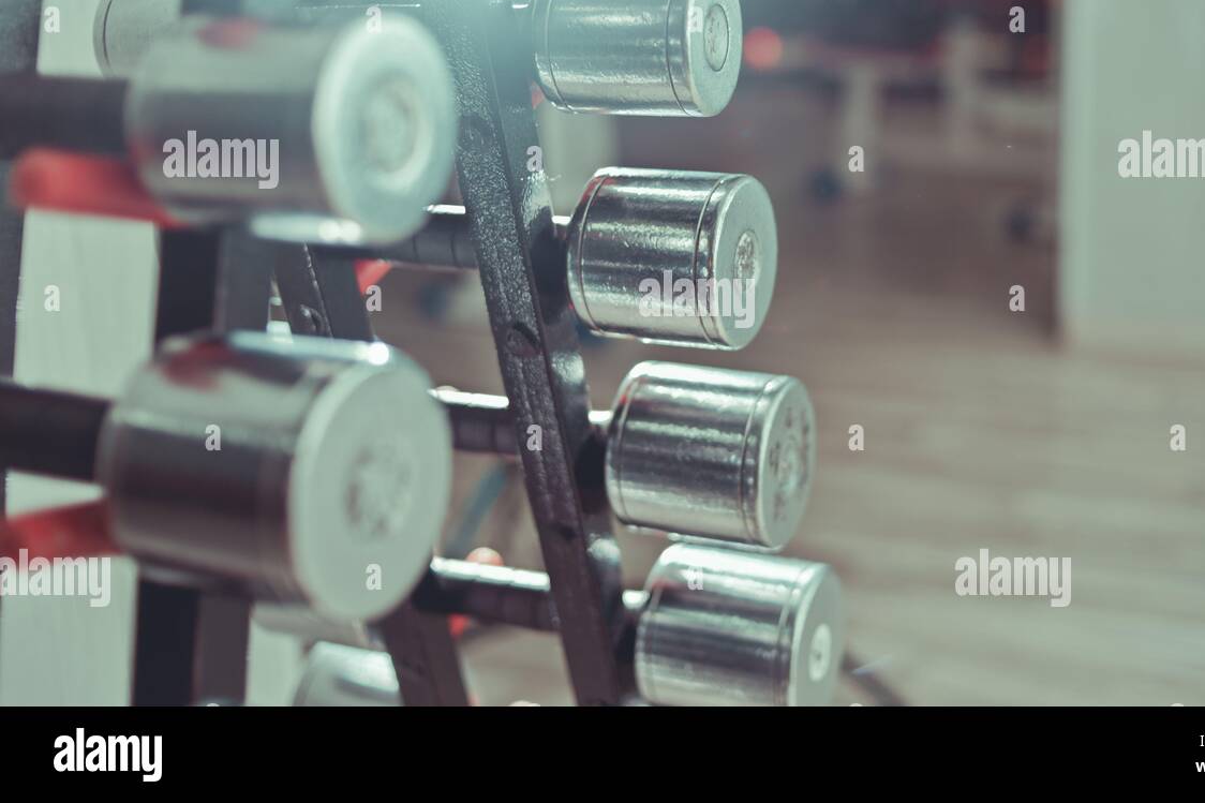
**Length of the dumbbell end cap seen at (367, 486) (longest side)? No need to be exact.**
8 cm

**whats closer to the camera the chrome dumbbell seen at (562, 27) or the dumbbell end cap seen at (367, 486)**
The dumbbell end cap

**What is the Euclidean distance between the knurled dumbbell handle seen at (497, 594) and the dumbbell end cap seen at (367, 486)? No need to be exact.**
25 cm

